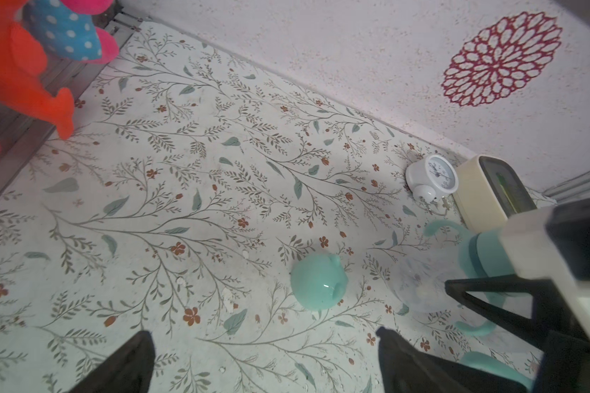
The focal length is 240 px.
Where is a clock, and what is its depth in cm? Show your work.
Pixel: (430, 173)
Endpoints: (410, 188), (454, 168)
Span in pixels = √((454 − 410)² + (188 − 168)²) = 48 px
Real span ≈ 9.7 cm
Distance from the camera = focal length × real span / span in pixels = 240 × 9.7 / 48 = 48.5 cm
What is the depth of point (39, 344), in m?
0.217
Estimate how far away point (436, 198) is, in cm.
44.5
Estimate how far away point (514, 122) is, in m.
0.543
